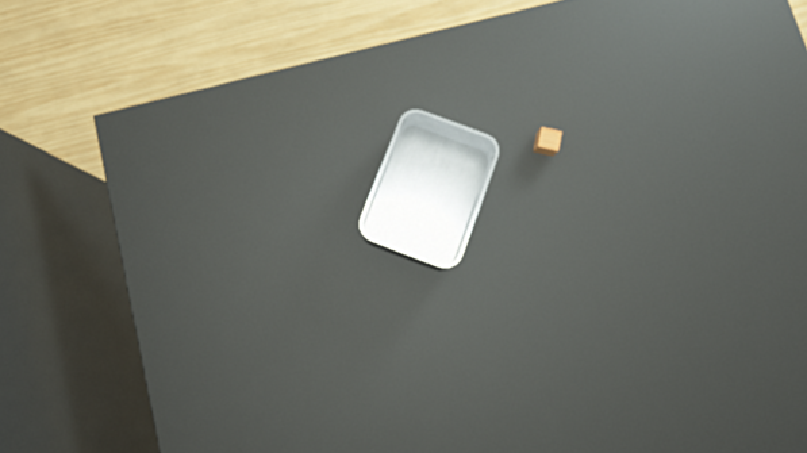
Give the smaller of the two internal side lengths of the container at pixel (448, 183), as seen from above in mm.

~119 millimetres

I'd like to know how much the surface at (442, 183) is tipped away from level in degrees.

~0 degrees

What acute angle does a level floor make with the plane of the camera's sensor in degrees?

~8 degrees

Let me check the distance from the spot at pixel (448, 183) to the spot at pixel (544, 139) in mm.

~131 millimetres

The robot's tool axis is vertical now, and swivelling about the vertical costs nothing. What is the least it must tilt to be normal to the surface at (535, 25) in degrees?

~0 degrees

